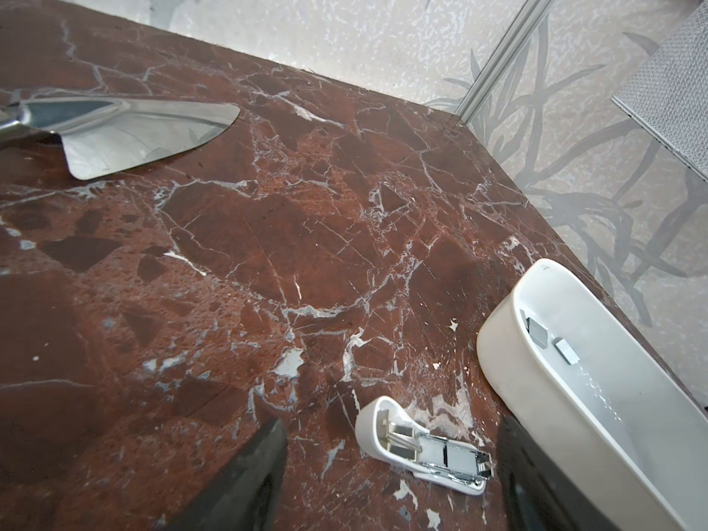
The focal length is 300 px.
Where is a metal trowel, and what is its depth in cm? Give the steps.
Location: (128, 133)
Endpoints: (102, 175), (104, 95)
Size in pixels = √((104 − 102)² + (175 − 95)²) = 80 px
Actual size ≈ 5.5 cm
Depth = focal length × actual size ÷ size in pixels = 300 × 5.5 ÷ 80 = 20.6 cm
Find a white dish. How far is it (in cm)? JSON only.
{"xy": [501, 367], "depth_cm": 24.3}
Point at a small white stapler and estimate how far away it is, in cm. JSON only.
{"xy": [422, 450], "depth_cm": 18.4}
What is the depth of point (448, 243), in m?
0.365
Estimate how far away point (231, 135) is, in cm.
28.1
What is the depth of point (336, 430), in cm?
18.2
